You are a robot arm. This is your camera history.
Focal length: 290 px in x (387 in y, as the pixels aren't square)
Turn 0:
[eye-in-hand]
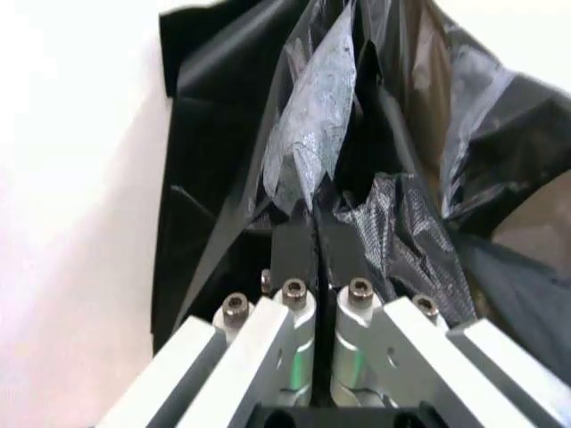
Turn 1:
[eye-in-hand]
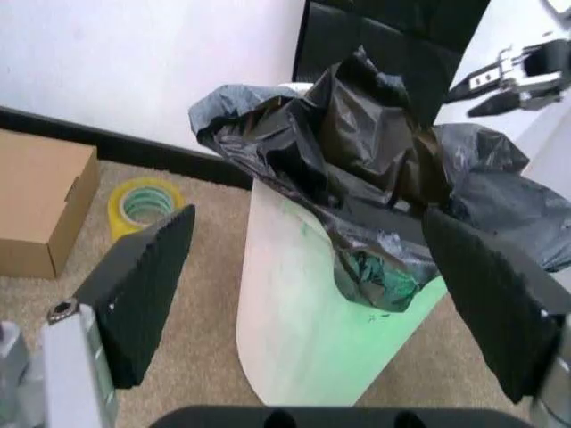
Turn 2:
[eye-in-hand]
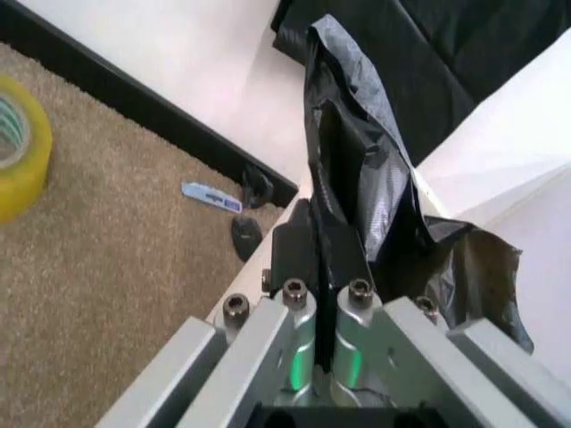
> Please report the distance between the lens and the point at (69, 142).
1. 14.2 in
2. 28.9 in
1
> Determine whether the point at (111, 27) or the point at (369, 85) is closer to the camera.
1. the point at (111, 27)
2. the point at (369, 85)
2
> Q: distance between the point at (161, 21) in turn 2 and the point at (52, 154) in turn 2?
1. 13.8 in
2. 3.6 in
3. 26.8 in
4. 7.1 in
4
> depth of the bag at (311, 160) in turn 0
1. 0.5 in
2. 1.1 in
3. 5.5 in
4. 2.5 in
3
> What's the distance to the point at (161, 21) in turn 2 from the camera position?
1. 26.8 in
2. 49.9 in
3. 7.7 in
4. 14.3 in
4
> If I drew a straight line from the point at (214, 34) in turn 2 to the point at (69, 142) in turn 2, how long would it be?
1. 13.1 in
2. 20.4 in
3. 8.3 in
3
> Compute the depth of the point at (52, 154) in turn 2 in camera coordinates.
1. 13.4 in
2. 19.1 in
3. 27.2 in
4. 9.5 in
1
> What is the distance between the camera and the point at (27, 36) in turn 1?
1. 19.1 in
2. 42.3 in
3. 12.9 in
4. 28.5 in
1
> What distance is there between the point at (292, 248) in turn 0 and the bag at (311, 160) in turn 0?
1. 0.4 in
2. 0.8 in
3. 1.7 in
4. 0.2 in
3
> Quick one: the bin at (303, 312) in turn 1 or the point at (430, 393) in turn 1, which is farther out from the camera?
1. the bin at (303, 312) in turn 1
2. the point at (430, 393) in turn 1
2
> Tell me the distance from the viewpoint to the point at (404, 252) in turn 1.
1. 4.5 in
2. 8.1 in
2
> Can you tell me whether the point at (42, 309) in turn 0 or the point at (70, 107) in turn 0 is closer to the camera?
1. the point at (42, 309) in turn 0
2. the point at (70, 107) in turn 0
2
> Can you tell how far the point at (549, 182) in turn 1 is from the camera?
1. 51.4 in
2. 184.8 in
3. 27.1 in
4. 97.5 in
3
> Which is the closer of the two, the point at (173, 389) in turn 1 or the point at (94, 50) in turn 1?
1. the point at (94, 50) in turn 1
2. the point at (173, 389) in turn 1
2
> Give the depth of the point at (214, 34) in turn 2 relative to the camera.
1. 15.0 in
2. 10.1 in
1
